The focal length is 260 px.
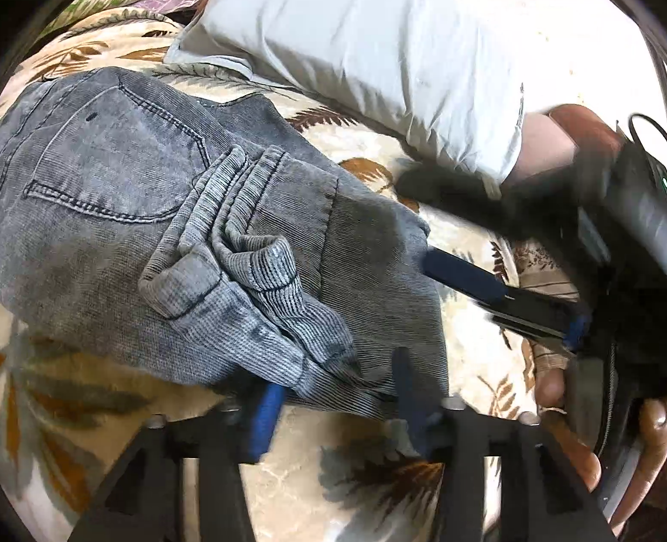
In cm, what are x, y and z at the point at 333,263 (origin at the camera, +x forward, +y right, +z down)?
(18.9, 0.0, -0.5)

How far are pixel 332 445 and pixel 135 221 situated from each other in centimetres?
18.3

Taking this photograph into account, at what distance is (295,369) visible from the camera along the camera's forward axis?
0.108 m

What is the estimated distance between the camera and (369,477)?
144mm

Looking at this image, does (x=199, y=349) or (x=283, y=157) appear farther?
(x=283, y=157)

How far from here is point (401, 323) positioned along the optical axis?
18.3cm

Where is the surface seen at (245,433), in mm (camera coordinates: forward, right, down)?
(67, -27, 49)

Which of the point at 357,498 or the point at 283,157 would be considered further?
the point at 283,157

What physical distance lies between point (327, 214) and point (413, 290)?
0.091 meters

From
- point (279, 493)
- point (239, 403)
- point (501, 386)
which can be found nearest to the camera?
point (239, 403)

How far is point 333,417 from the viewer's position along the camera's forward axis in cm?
15.6

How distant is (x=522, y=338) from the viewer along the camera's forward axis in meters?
0.360

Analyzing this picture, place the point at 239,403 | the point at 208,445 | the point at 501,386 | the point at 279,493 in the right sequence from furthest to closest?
1. the point at 501,386
2. the point at 279,493
3. the point at 239,403
4. the point at 208,445

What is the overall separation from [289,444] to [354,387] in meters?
0.056

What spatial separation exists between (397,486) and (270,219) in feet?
0.725

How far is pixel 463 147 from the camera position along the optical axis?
0.345 metres

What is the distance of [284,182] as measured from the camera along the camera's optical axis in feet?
0.652

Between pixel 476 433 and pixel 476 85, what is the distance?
1.631ft

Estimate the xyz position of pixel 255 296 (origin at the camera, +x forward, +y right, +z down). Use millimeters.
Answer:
(110, -33, 11)

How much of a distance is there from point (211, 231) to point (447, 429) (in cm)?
14.8

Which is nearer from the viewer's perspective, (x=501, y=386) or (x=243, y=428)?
(x=243, y=428)

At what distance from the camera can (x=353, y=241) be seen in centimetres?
20.6

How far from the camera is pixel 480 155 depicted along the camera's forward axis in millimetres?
353
